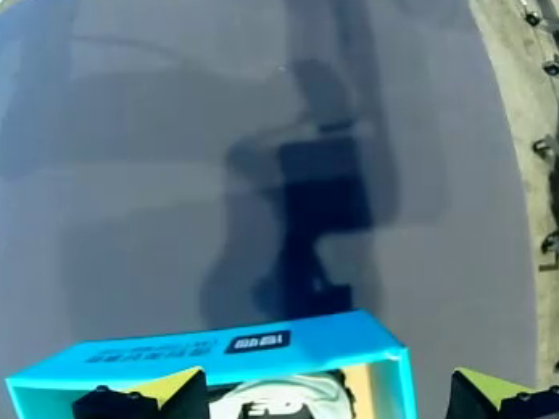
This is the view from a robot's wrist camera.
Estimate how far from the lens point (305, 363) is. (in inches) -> 8.5 inches
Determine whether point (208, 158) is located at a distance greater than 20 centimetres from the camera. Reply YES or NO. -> YES
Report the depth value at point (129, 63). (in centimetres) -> 39.7 centimetres
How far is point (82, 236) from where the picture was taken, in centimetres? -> 37.5 centimetres
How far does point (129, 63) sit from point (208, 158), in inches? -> 7.4 inches
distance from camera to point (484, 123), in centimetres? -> 36.5 centimetres
